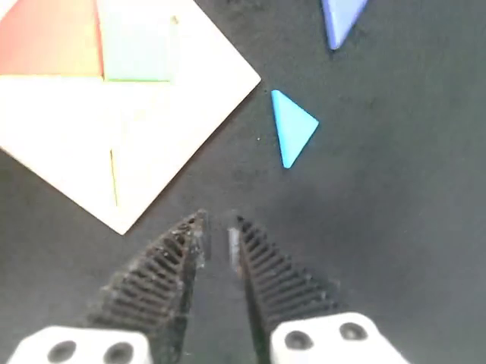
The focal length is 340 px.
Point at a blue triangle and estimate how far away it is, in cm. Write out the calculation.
Pixel: (296, 125)
Endpoints: (277, 129), (318, 123)
Span in the image = √((318 - 277)² + (129 - 123)²) = 41 px
Real span ≈ 2.8 cm
Depth = focal length × real span / span in the image = 340 × 2.8 / 41 = 23.2 cm
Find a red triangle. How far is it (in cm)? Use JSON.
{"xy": [49, 37], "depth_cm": 17.4}
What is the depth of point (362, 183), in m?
0.240
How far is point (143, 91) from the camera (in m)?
0.192
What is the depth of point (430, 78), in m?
0.239
